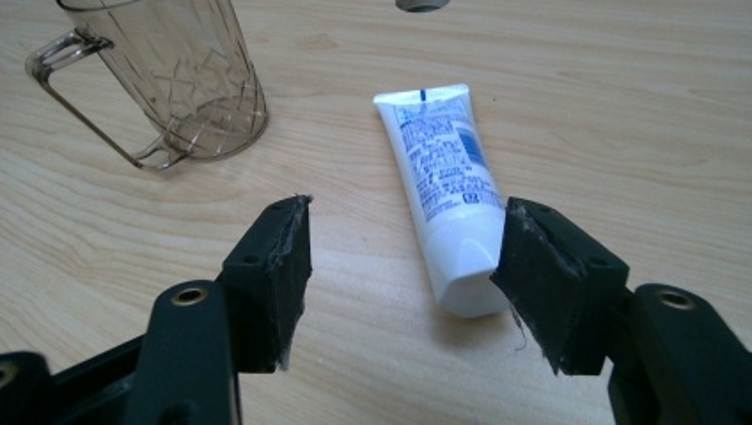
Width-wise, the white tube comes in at four centimetres.
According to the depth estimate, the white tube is sixteen centimetres from the camera.
